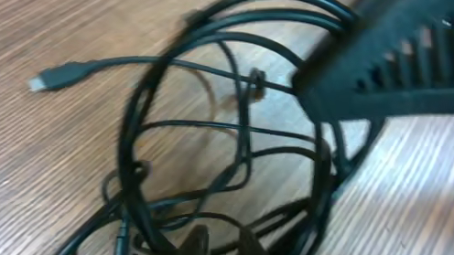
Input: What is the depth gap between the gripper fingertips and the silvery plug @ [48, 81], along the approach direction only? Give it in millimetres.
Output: 102 millimetres
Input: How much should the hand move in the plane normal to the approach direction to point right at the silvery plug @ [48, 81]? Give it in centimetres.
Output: left by 10.6 centimetres, up by 2.4 centimetres
